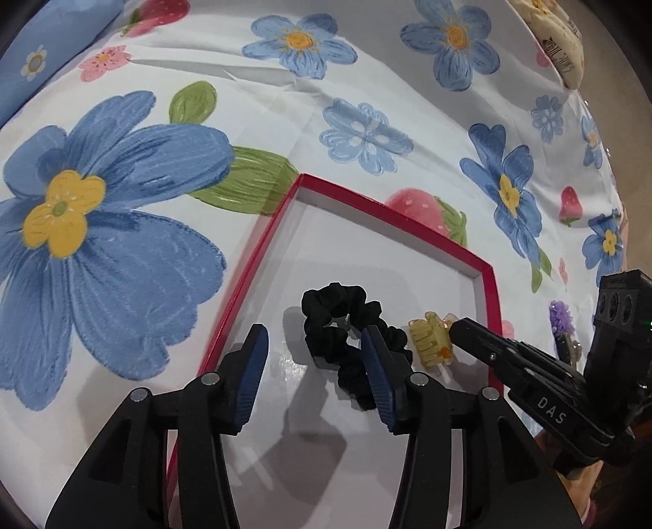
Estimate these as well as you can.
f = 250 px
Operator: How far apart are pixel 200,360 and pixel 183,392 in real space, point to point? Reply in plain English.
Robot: Straight line: 6 centimeters.
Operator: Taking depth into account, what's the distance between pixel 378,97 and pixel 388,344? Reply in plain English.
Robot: Around 29 centimeters, point to point.
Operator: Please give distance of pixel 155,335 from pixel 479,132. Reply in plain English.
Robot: Looks like 49 centimeters.
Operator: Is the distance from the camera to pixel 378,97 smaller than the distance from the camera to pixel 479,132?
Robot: yes
